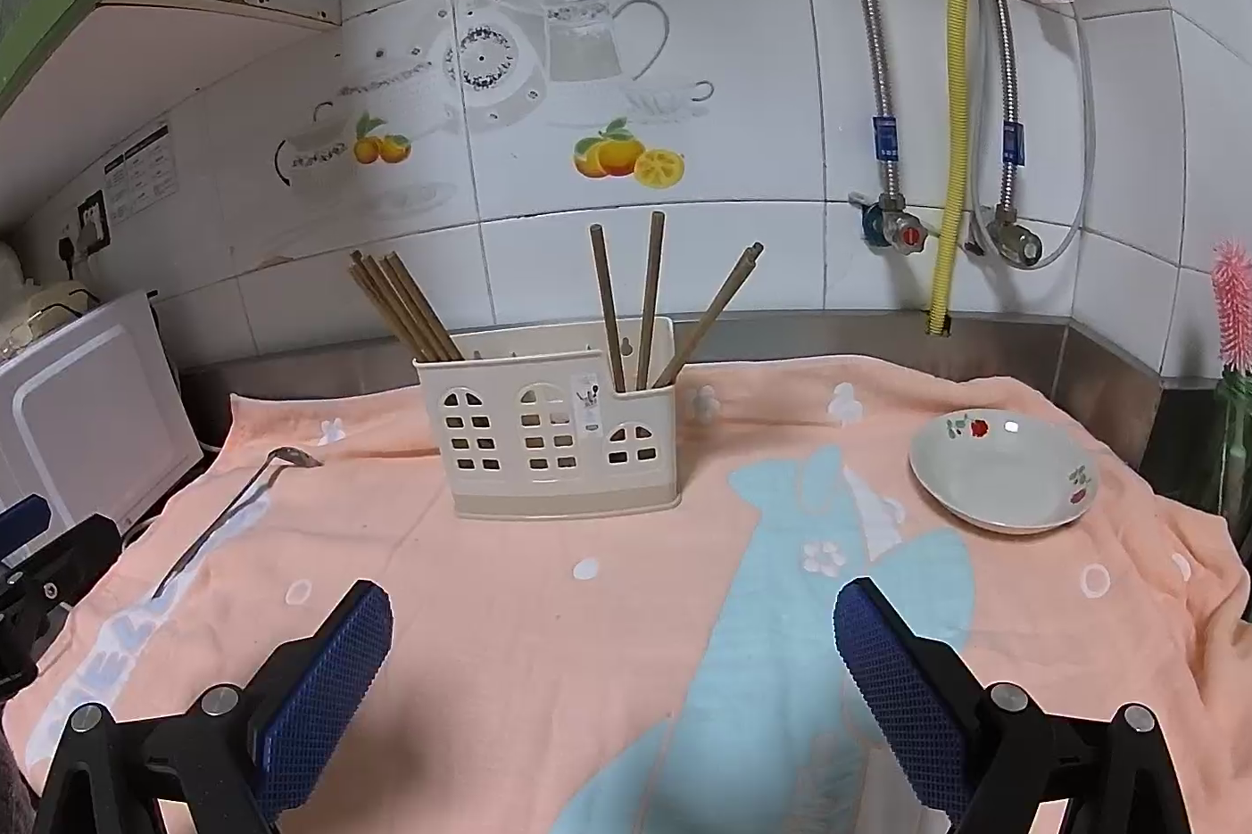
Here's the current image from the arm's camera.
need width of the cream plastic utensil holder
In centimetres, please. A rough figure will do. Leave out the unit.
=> 19
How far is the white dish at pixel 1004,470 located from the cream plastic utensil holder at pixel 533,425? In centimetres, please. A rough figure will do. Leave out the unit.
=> 42
